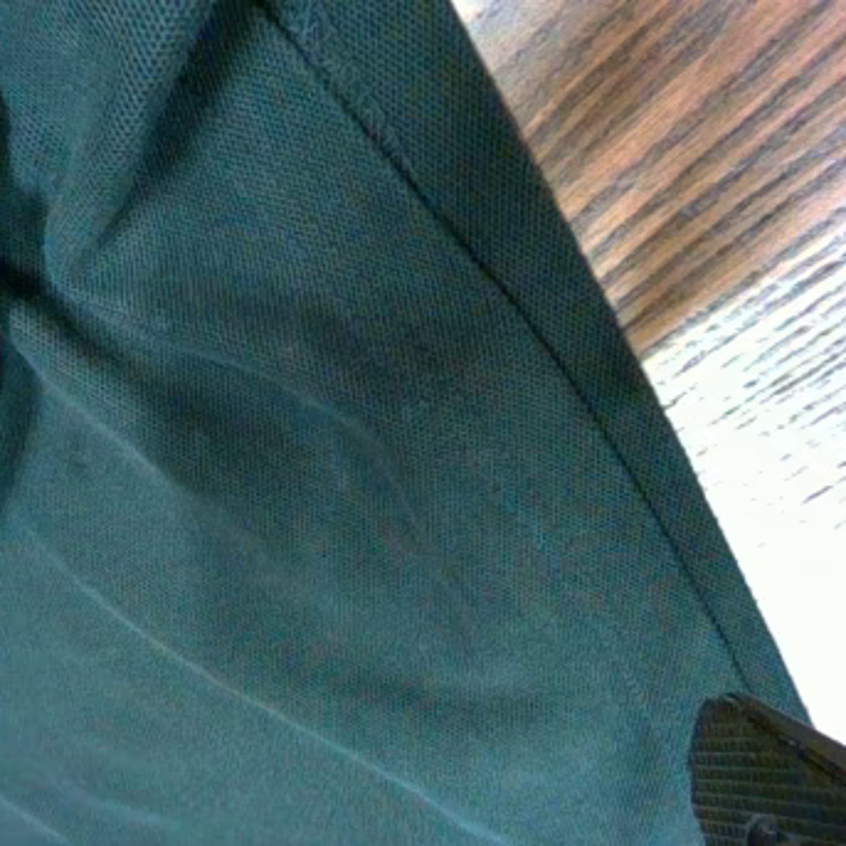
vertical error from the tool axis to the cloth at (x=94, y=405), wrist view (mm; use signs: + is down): -16
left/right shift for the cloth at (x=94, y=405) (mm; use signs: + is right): -41
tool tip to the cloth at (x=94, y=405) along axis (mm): 64
